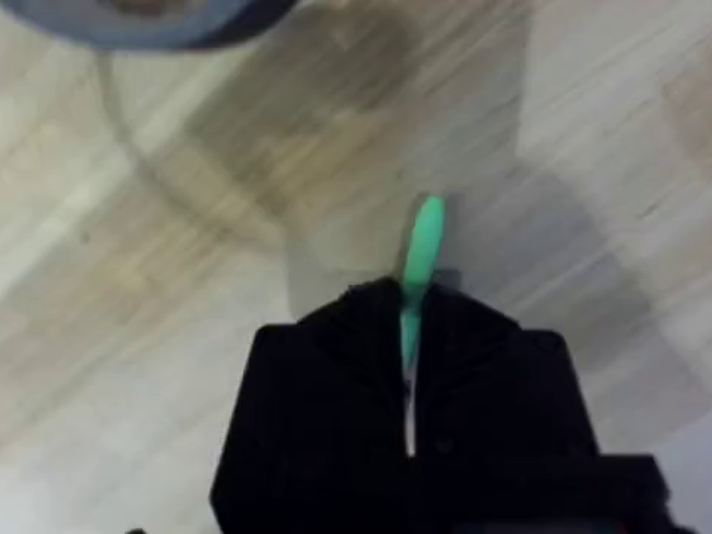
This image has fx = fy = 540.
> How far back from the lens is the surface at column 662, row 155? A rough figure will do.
7 inches
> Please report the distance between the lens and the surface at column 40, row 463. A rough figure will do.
10 inches
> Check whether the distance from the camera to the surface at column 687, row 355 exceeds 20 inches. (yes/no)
no
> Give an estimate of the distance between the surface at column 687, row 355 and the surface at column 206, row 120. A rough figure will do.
8 inches
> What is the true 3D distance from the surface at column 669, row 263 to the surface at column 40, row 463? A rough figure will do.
11 inches
